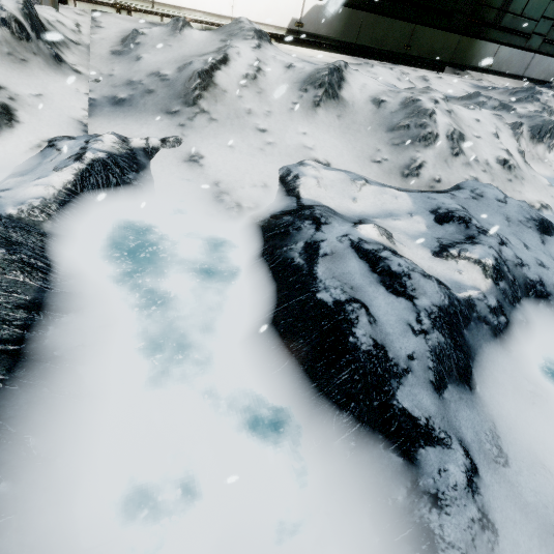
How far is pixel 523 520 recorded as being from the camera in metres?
1.89

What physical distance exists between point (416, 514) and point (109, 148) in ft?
13.9

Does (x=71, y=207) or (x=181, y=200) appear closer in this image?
(x=71, y=207)

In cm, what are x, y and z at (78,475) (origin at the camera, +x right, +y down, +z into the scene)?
(-106, 106, 175)

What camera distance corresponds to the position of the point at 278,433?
211 centimetres

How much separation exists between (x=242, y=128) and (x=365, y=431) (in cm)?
434

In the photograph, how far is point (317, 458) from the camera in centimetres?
201

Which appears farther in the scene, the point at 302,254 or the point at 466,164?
the point at 466,164

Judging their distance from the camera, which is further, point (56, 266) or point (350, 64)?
point (350, 64)

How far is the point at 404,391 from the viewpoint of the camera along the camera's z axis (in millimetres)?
2122

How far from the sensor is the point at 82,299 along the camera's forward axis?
8.00 ft

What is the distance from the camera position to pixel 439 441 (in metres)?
2.00

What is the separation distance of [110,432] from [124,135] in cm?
386

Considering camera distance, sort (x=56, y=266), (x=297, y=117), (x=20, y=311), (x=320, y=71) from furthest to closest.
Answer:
(x=320, y=71) → (x=297, y=117) → (x=56, y=266) → (x=20, y=311)

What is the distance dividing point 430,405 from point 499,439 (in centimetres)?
55

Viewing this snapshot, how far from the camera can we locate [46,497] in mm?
1614

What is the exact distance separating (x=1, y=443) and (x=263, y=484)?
1389 mm

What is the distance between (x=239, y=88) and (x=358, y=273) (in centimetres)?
411

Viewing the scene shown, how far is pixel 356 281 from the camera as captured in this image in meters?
2.71

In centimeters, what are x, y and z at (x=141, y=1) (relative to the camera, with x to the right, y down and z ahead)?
(-300, -608, 715)

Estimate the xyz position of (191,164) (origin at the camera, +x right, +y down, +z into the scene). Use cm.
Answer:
(-110, -145, 419)

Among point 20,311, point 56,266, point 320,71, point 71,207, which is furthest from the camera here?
point 320,71

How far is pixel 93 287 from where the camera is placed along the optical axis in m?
2.61
